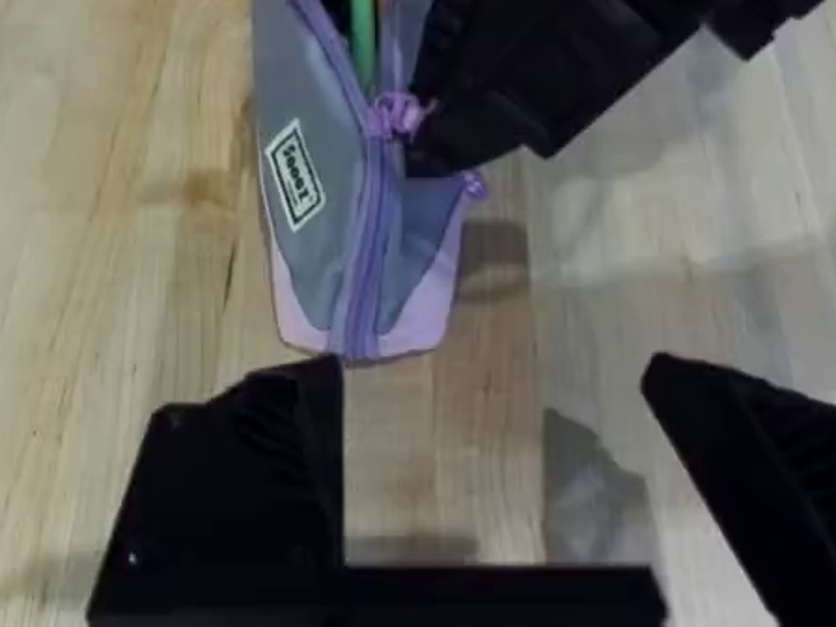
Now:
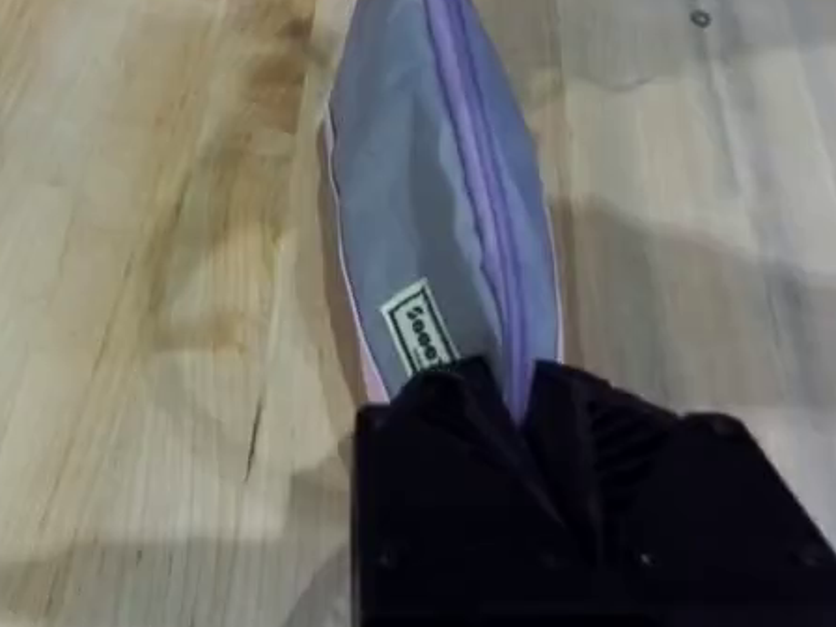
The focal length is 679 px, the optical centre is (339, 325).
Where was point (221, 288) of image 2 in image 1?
[196, 151]
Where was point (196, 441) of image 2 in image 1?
[180, 276]
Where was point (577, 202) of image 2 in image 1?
hidden
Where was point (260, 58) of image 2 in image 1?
out of view
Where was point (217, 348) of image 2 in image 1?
[195, 201]
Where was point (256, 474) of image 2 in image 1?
[233, 301]
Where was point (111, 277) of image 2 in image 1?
[98, 147]
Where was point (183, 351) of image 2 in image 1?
[165, 205]
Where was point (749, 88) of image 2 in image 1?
out of view
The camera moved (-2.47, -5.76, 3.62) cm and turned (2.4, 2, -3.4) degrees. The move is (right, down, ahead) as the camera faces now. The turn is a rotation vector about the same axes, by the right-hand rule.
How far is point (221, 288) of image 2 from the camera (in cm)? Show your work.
Same point in image 1: (196, 151)
Lens distortion: small
Corrected for the turn = (196, 151) rotated by (-2.4, -2, 3.4) degrees = (182, 171)
Disparity in y = 171 − 288 = -117 px
Pixels from centre = 171 − 325 = -154 px
Depth = (focal length × move down − pixels from centre × move ahead) ÷ disparity = (679 × (-5.76) − (-154) × 3.62) ÷ (-117) = (-3911.04 − (-557.48)) ÷ (-117) = -3353.56 ÷ (-117) = 28.7 cm
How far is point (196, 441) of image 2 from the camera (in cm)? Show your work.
Same point in image 1: (180, 276)
Lens distortion: small
Corrected for the turn = (180, 276) rotated by (-2.4, -2, 3.4) degrees = (158, 294)
Disparity in y = 294 − 441 = -147 px
Pixels from centre = 294 − 325 = -31 px
Depth = (focal length × move down − pixels from centre × move ahead) ÷ disparity = (679 × (-5.76) − (-31) × 3.62) ÷ (-147) = (-3911.04 − (-112.22)) ÷ (-147) = -3798.82 ÷ (-147) = 25.8 cm
